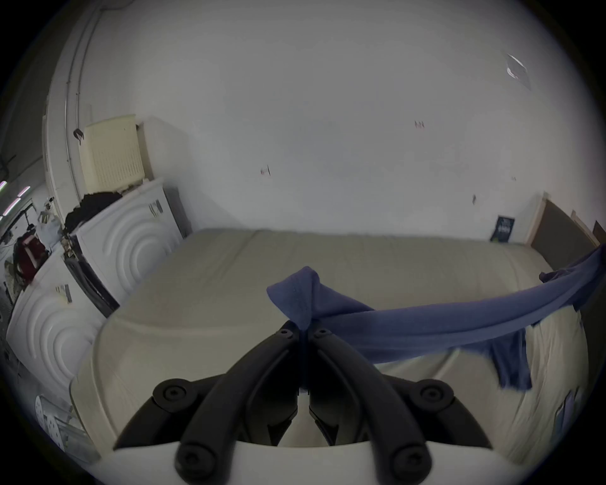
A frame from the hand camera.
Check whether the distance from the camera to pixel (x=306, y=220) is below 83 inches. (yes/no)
Yes.
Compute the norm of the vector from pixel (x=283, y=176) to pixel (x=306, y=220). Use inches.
9.2 inches.
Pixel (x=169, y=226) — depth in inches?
33.2 inches.
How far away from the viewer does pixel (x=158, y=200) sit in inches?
29.5 inches.
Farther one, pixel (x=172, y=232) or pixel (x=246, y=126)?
Pixel (x=172, y=232).
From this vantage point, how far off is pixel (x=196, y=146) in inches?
29.0 inches.
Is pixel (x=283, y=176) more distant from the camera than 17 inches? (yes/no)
Yes.
